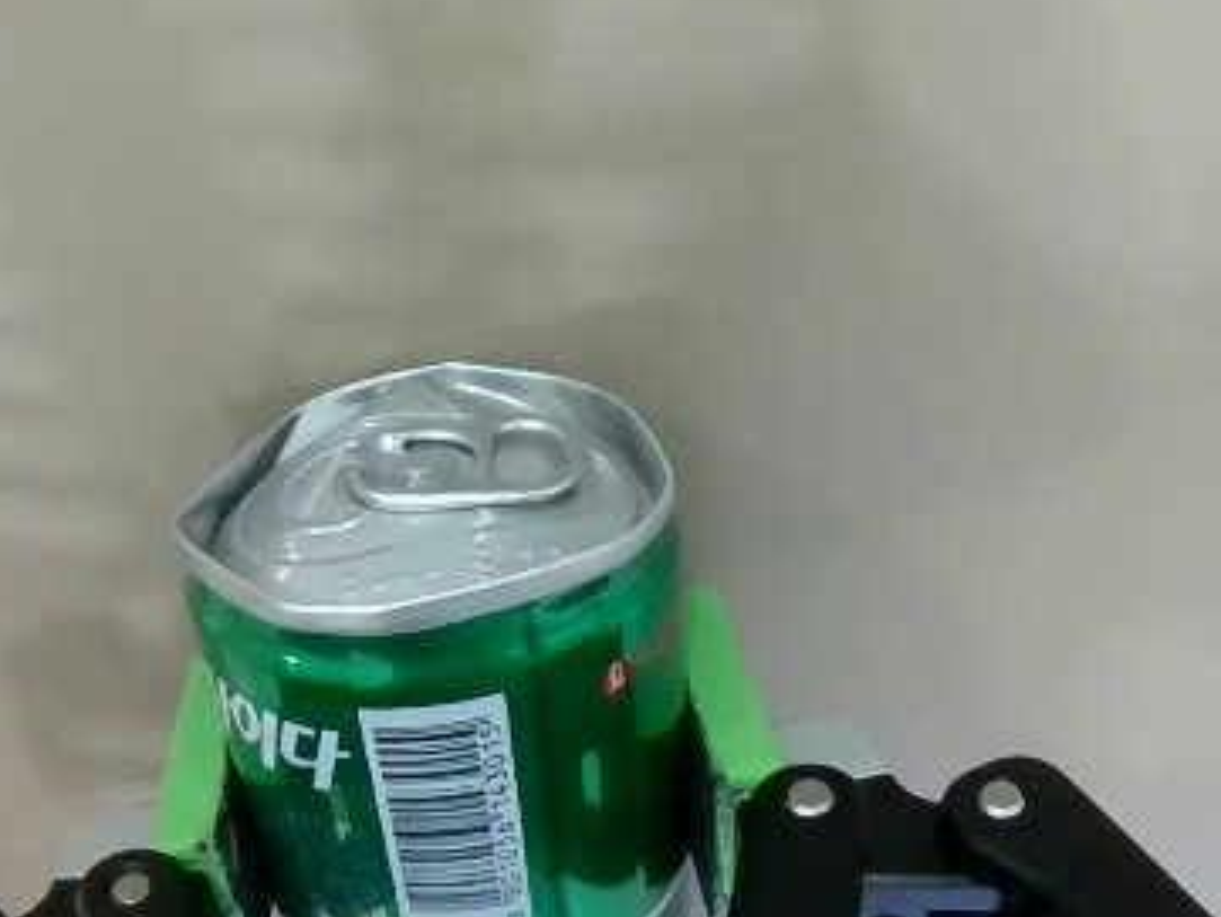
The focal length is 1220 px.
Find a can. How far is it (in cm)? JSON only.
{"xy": [431, 593], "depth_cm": 10.6}
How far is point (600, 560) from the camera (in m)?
0.11
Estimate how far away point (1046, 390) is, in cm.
13.7
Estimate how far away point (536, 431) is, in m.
0.12
